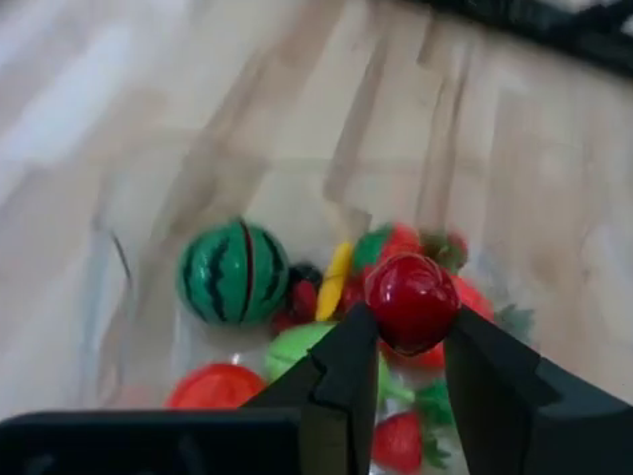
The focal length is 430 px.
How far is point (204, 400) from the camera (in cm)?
21.2
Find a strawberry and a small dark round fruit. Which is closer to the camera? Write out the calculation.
Strawberry: at (402, 443), depth: about 23.0 cm
Small dark round fruit: at (411, 293), depth: about 9.4 cm
Depths: 9.4 < 23.0
Answer: small dark round fruit
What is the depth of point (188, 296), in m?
0.229
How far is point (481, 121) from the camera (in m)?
0.406
